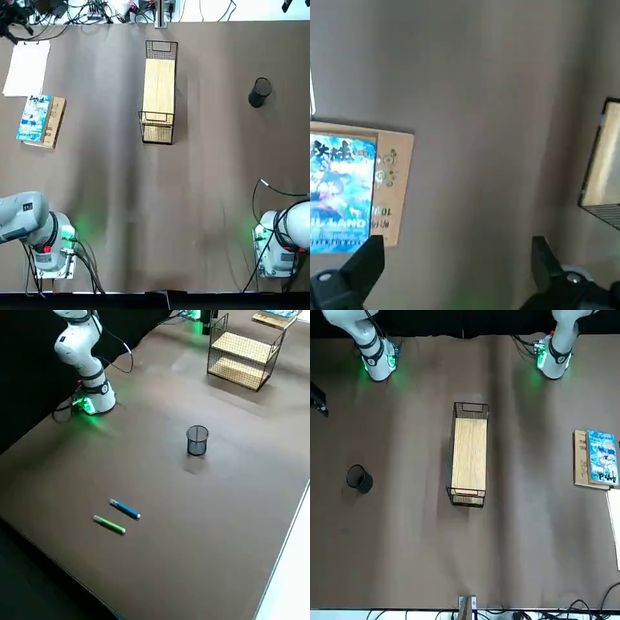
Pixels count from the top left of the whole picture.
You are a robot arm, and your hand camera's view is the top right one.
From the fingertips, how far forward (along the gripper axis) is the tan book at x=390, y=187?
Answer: 314mm
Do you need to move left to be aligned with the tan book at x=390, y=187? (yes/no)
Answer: yes
